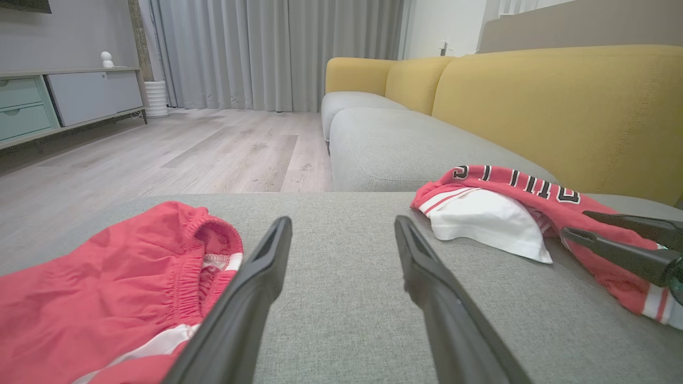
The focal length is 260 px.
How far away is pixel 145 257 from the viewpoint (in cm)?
20.6

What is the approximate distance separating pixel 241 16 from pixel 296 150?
88.77 inches

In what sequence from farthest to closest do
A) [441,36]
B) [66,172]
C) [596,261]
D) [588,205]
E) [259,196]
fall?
[441,36]
[66,172]
[259,196]
[588,205]
[596,261]

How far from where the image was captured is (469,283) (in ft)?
0.772

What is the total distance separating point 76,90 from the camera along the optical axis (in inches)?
62.96

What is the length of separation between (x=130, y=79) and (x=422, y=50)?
8.631 feet

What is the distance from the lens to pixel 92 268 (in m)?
0.222

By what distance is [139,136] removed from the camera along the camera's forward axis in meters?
2.006

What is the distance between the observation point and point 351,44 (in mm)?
3173

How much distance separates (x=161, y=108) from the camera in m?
2.641

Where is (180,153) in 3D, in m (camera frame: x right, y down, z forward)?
(-1.047, -0.327, 1.673)

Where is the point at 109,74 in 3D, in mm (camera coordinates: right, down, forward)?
(-1751, -979, 1884)

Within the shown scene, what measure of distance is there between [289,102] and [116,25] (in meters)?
1.830

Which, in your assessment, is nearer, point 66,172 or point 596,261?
point 596,261

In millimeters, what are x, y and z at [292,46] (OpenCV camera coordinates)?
(-593, -1917, 3123)

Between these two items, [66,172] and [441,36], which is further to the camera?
[441,36]

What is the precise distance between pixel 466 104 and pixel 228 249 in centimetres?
128.8

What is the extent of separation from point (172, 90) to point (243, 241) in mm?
3841

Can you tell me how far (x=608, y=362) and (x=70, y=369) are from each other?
0.352 metres

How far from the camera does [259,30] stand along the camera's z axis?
3022 mm

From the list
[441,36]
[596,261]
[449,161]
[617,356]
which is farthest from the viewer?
[441,36]

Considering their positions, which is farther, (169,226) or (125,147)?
(125,147)

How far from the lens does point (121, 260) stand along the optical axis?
0.205 metres
